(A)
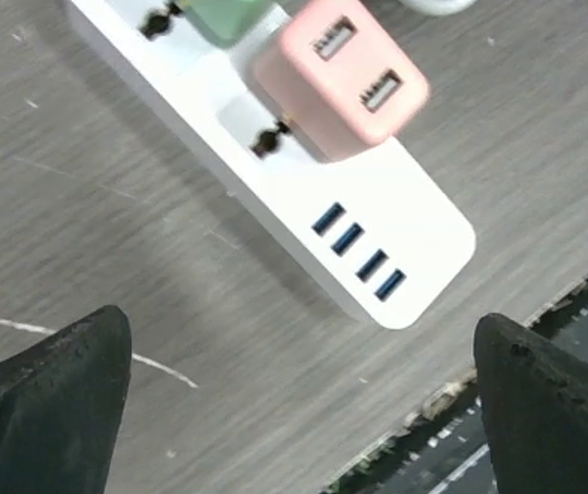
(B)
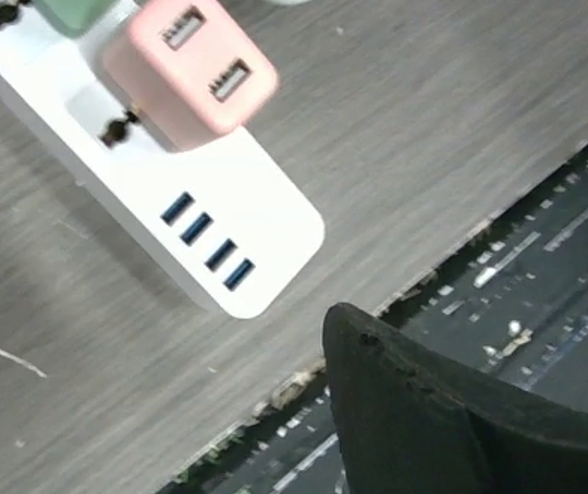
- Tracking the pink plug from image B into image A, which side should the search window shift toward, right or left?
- Right.
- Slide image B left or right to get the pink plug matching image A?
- Right.
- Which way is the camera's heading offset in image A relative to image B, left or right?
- Left.
